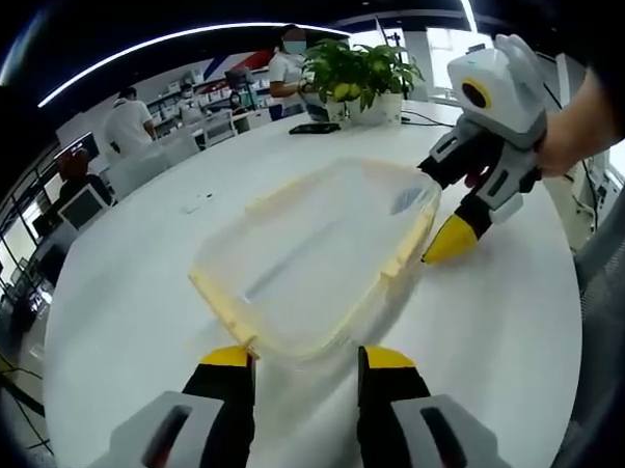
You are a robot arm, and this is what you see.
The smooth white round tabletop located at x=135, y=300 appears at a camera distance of 19.6 centimetres.
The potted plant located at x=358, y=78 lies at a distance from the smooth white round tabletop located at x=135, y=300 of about 73.0 centimetres.
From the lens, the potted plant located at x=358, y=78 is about 52.5 centimetres away.
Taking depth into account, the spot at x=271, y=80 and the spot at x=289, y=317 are 162.0 centimetres apart.
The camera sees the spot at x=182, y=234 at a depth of 29.4 centimetres.
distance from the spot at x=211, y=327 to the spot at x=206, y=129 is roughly 311.1 centimetres
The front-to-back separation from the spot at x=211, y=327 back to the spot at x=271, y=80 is 109.9 centimetres.
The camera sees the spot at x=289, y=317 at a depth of 15.3 centimetres.
